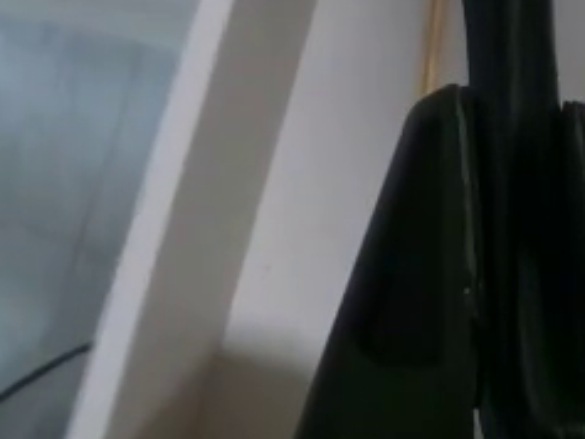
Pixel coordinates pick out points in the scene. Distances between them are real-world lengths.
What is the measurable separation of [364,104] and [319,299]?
0.439ft

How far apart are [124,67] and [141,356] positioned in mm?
608

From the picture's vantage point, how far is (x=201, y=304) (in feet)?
1.71

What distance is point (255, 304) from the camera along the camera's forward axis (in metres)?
0.56

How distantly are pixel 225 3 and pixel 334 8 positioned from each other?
12.4 cm

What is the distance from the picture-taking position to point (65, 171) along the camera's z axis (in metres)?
1.02

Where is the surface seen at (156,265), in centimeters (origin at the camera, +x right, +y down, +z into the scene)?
(-7.0, 2.4, 46.4)

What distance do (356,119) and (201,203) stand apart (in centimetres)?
12.5

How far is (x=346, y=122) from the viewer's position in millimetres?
551

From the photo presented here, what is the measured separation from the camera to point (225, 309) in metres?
0.55

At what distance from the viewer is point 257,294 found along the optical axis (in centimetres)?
55.9

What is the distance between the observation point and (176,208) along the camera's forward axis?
46.7 cm

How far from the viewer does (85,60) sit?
1.02m

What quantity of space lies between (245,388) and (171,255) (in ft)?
0.40

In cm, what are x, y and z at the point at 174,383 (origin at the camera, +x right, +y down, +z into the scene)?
(-6.5, 9.5, 50.6)

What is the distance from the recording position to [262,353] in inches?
21.75

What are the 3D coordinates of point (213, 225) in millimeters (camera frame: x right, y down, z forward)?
(-45, 3, 511)
